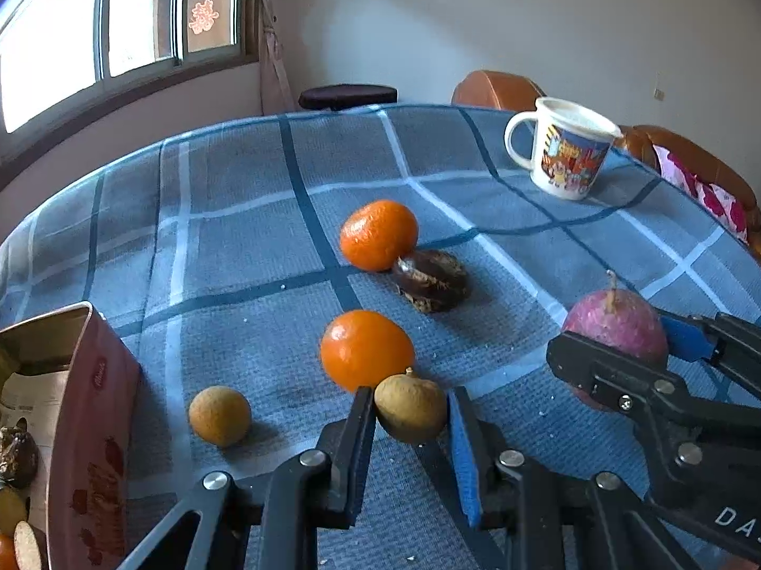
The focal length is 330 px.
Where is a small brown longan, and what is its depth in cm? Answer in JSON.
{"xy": [411, 411], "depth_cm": 10.5}
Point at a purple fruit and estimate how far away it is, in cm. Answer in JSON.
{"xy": [616, 326], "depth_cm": 9.9}
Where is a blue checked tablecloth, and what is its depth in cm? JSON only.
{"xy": [236, 244], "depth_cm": 20.4}
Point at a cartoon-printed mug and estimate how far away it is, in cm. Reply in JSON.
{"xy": [566, 152], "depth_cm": 27.2}
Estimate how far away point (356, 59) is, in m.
1.797
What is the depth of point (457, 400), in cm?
10.8
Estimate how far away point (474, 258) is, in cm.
21.1
